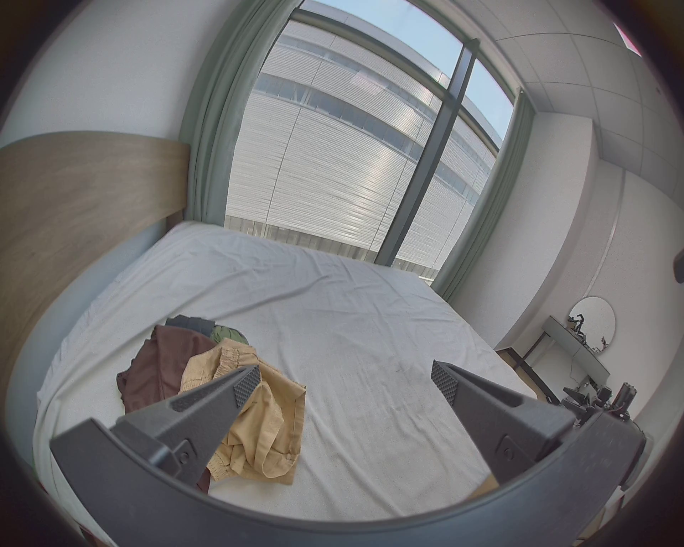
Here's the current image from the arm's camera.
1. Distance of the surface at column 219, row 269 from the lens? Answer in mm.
687 mm
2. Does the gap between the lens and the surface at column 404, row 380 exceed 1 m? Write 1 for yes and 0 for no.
0
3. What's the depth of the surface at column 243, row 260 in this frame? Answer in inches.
32.4 in
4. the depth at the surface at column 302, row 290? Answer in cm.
80.7 cm
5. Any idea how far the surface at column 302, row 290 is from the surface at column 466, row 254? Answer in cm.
179.9 cm
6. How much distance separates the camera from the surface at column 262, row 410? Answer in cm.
26.2 cm
